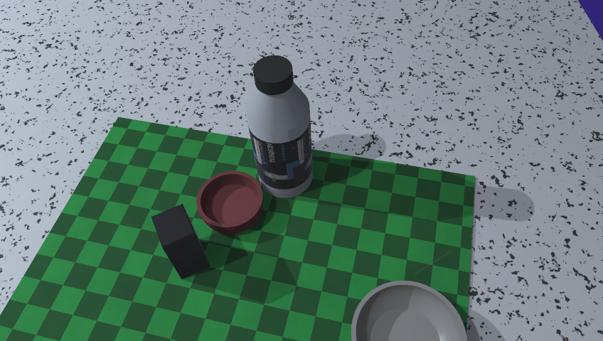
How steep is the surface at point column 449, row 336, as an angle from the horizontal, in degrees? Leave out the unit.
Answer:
46
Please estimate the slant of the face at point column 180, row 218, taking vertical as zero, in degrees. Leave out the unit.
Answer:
90
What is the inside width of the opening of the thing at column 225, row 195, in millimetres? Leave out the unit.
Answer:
54
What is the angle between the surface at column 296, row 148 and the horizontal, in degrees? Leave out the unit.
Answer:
90
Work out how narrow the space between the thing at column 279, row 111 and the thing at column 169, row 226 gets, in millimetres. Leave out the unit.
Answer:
78
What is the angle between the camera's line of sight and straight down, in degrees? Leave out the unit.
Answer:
35
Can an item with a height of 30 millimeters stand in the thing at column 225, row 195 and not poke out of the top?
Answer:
no
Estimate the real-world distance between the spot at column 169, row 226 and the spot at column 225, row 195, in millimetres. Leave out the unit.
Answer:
92
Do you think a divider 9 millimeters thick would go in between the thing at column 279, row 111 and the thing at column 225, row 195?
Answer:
no
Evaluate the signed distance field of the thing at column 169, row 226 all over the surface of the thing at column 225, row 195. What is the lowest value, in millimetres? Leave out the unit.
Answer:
12
